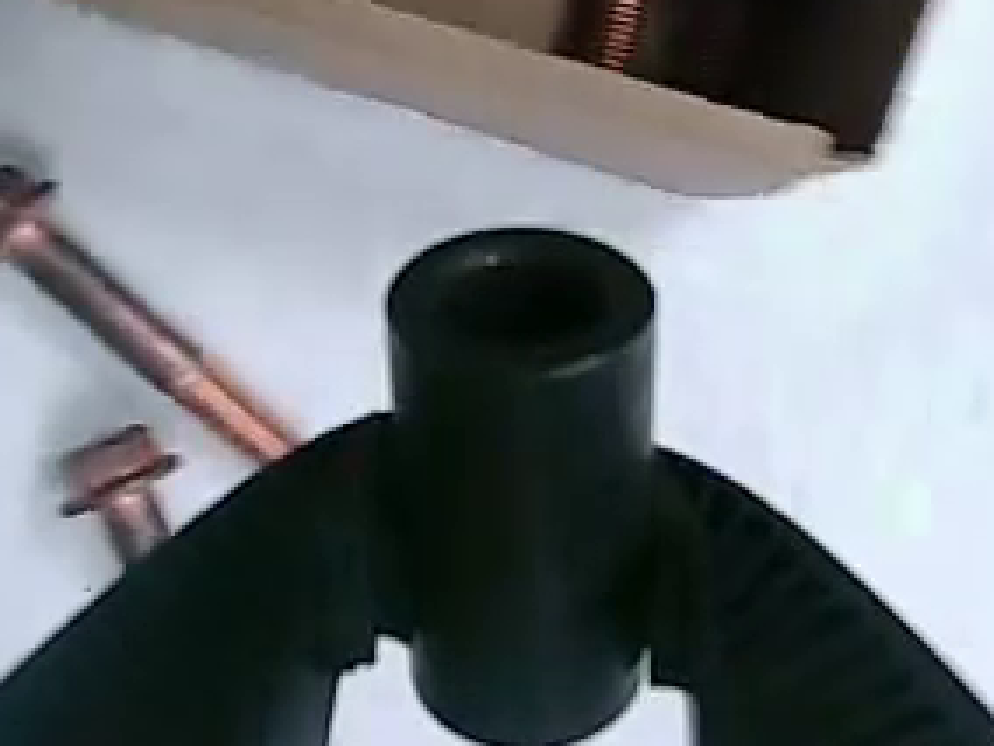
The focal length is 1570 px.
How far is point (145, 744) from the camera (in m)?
0.096
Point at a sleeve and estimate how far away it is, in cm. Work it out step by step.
Location: (526, 436)
Opposite edges: (376, 490), (663, 490)
Span in pixels = 663 - 376 = 287 px
True span ≈ 2.3 cm
Depth = focal length × true span / span in pixels = 1570 × 2.3 / 287 = 12.6 cm
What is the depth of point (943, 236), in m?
0.280
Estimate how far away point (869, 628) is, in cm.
11.0
